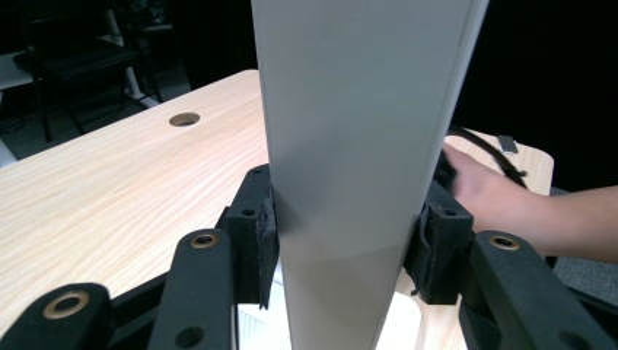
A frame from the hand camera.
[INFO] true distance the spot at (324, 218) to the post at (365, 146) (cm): 2.5
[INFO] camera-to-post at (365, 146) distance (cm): 7.0
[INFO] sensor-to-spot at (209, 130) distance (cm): 49.8
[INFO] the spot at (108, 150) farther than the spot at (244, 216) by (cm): 37.2
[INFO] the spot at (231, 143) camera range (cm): 46.8
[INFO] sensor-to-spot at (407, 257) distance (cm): 9.1
